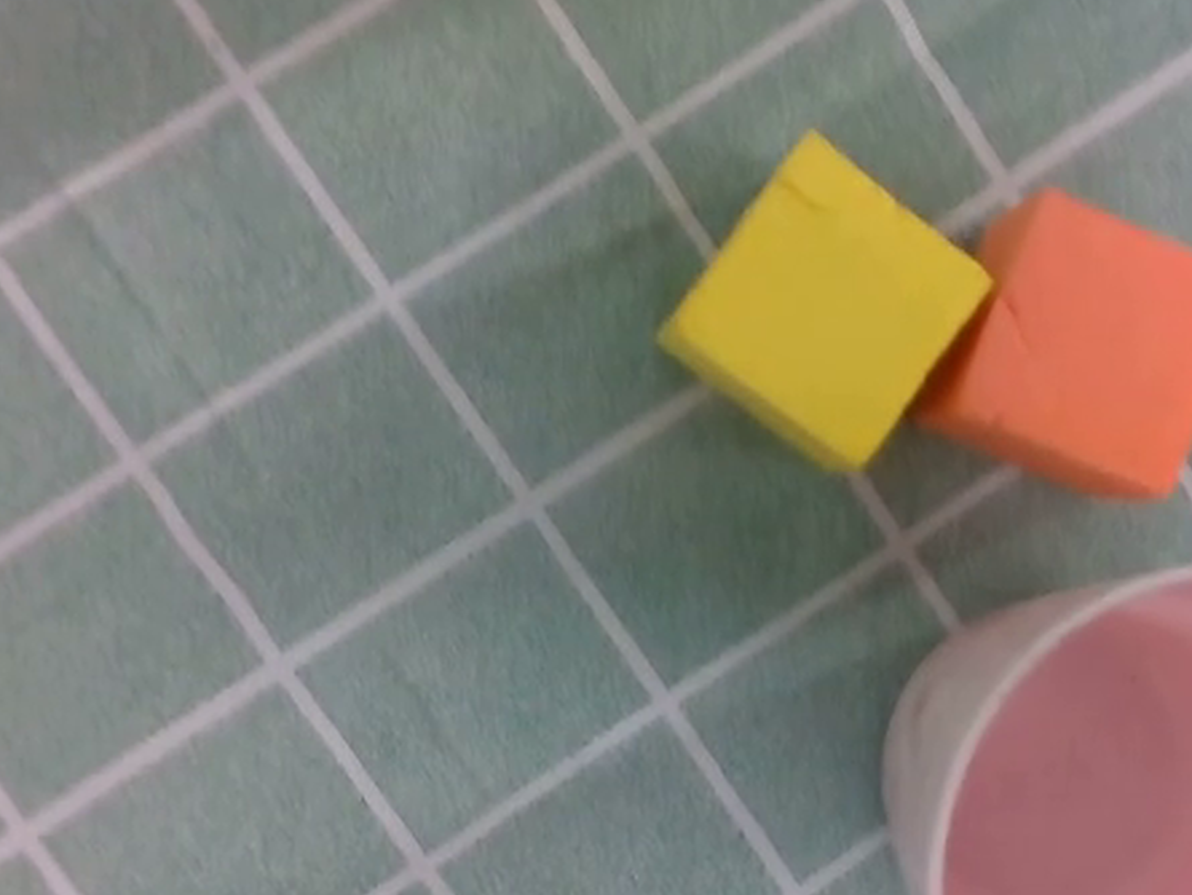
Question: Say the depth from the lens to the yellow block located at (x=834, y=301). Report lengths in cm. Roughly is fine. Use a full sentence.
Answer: From where the picture was taken, the yellow block located at (x=834, y=301) is about 25 cm away.

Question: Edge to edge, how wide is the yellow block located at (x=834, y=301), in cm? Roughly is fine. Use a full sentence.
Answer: The yellow block located at (x=834, y=301) has a width of 4 cm.

